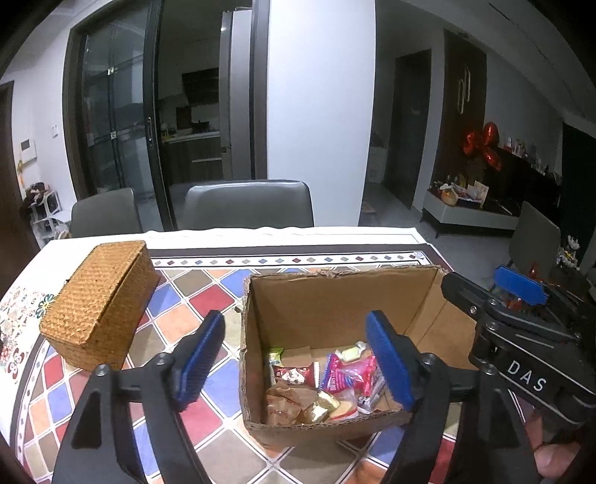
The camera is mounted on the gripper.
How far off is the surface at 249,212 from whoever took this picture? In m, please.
0.617m, roughly.

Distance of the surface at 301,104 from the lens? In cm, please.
Around 102.8cm.

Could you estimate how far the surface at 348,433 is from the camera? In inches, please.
Somewhere near 5.9in.

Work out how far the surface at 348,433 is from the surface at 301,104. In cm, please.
It's about 128.9cm.

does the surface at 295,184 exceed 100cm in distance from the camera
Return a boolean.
False

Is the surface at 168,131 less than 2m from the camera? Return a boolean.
False

